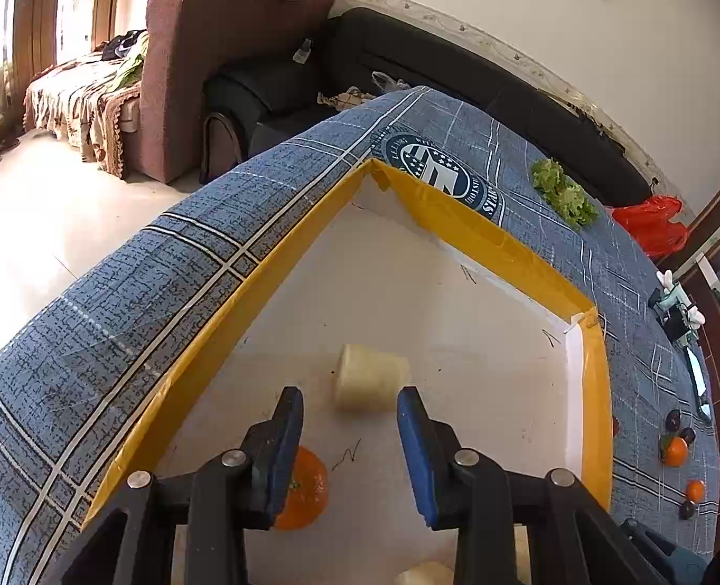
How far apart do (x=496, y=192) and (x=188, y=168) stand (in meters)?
1.324

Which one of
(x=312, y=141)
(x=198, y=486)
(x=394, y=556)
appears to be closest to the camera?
(x=198, y=486)

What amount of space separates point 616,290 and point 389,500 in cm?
39.8

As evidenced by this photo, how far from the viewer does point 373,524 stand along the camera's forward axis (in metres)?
0.118

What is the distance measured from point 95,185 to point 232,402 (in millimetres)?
1590

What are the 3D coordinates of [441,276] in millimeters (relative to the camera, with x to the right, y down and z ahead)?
(58, -11, 229)

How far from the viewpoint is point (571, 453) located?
0.171m

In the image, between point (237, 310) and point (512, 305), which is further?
point (512, 305)

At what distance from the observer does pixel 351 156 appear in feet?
0.915

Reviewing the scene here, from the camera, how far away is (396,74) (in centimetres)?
119.7

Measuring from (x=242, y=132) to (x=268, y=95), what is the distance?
0.575 ft

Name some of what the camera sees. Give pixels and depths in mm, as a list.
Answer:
- yellow-rimmed white tray (479, 230): 232 mm

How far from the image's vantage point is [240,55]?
0.954 m

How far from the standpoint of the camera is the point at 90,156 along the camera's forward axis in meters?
1.075

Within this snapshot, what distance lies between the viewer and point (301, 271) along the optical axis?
180mm

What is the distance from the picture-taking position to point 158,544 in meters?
0.045

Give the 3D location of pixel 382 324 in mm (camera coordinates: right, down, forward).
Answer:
(13, 18, 185)

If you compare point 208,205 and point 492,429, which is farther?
point 208,205
